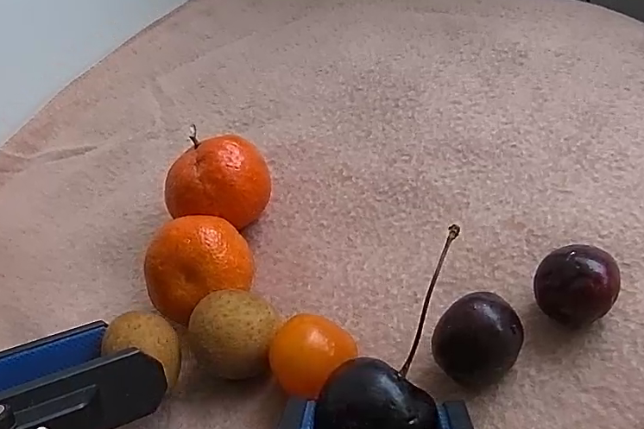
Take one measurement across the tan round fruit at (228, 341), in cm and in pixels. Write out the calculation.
Physical size ~ 2.5 cm
Edge pixels: (219, 375), (243, 291)
Size in pixels = sqrt((243 - 219)**2 + (375 - 291)**2) = 87 px
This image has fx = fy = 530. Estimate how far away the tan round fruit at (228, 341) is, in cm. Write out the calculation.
Depth = focal length * physical size / size in pixels = 530 * 2.5 / 87 = 15.2 cm
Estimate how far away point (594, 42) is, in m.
0.22
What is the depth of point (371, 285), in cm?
16.9
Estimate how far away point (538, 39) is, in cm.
22.9
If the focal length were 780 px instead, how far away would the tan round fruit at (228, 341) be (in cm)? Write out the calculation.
Depth = focal length * physical size / size in pixels = 780 * 2.5 / 87 = 22.4 cm
